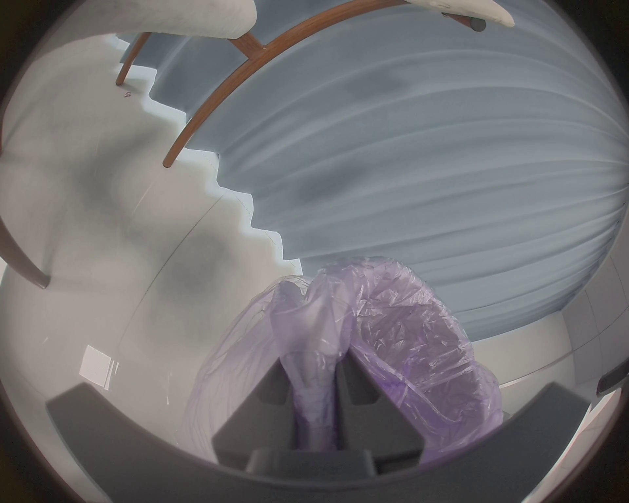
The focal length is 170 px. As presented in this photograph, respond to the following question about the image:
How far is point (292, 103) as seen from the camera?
0.359 m

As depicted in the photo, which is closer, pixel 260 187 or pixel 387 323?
pixel 387 323

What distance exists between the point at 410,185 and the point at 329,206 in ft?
0.763

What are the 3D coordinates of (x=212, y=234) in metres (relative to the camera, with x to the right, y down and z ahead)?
(-0.315, -0.052, 0.475)

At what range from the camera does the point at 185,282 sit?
375 millimetres

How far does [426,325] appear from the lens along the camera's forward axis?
0.150m

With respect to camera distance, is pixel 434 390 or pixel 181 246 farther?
pixel 181 246

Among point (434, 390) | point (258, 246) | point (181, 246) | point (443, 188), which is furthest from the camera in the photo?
point (258, 246)

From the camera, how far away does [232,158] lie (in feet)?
1.454

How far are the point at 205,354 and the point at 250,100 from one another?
0.664 metres

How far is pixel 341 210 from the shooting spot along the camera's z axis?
0.578 meters

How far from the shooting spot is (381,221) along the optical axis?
571 mm

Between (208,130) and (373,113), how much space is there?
424 millimetres

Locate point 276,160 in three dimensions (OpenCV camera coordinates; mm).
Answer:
(-102, -248, 425)

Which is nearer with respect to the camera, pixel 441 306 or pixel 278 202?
pixel 441 306

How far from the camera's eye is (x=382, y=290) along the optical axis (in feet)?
0.469

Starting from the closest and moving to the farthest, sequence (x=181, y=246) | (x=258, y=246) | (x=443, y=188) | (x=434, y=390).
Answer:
(x=434, y=390)
(x=181, y=246)
(x=443, y=188)
(x=258, y=246)

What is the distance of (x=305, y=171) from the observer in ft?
1.667

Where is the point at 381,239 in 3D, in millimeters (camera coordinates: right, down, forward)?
(238, -43, 572)

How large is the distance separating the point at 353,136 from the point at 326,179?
14.7cm

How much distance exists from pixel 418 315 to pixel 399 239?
448mm

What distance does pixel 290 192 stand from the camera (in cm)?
53.6

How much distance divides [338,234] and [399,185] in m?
0.290
